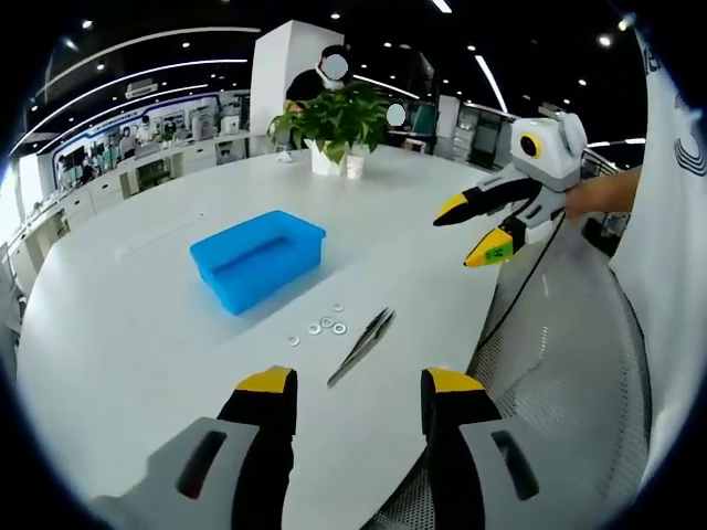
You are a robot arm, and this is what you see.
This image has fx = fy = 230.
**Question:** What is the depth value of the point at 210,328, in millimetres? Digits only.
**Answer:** 223

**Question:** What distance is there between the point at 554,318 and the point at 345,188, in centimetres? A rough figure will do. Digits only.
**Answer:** 60

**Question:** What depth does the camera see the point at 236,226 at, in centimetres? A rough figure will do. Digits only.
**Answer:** 32

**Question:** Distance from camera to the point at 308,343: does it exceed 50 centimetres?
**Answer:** no

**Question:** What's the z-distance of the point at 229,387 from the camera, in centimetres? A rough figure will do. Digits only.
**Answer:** 17

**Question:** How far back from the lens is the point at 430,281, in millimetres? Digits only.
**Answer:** 337

